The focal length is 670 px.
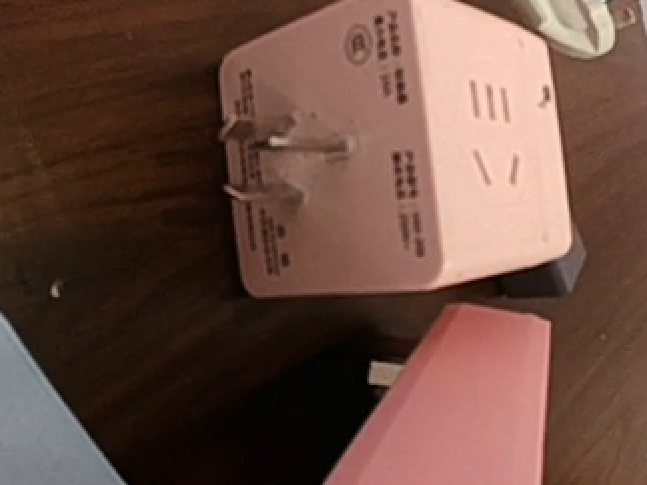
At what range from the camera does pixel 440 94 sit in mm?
122

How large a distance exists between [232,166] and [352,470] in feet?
0.296

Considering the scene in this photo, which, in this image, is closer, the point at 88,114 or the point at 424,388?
the point at 424,388

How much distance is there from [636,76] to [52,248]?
1.283ft

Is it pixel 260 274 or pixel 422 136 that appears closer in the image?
pixel 422 136

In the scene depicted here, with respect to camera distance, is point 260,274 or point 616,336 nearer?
point 260,274

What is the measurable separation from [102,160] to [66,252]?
21mm

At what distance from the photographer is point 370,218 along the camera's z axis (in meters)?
0.130

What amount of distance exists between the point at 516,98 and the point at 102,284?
0.320 feet

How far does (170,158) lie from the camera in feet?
0.489

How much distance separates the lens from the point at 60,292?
12.7 centimetres

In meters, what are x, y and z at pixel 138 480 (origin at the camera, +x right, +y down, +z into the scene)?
(-0.040, 0.050, 0.134)

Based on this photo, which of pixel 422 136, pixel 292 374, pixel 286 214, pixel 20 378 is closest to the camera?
pixel 20 378

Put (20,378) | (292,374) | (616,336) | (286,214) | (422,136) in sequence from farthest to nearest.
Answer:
(616,336) > (292,374) > (286,214) > (422,136) > (20,378)

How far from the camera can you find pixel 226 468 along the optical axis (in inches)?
5.95

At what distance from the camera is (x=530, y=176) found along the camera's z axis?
0.145 m

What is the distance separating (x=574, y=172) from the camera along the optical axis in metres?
0.307

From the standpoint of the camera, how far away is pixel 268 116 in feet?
0.487

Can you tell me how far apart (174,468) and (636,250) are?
0.316 metres

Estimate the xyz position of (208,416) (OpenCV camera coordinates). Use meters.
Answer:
(-0.027, 0.039, 0.149)

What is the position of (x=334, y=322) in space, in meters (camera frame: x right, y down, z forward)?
(0.003, 0.022, 0.182)

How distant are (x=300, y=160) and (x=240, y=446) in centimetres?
6.8

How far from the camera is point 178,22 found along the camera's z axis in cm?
15.4
